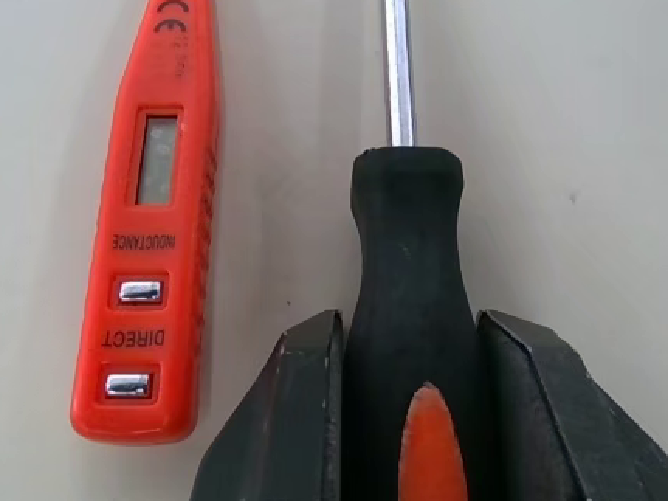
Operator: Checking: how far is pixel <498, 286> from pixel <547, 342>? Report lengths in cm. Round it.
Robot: 3 cm
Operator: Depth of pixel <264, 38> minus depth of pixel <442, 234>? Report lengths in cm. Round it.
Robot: 3 cm
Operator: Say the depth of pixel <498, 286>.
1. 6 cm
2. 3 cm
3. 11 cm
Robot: 3
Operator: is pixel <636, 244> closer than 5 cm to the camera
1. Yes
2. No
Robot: 2
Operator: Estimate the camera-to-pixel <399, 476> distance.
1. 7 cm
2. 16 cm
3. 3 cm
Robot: 1
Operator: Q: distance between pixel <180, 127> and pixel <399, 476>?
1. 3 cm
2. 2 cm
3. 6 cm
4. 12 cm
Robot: 3
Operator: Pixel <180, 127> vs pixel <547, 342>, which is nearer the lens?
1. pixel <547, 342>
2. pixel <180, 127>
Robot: 1
